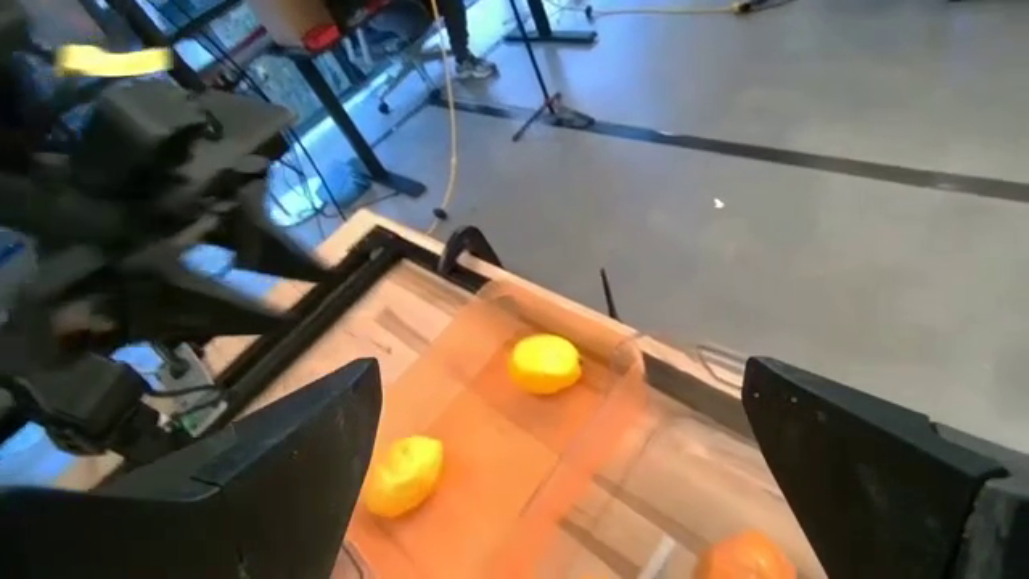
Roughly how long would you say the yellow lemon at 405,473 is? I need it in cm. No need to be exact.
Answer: ~8 centimetres
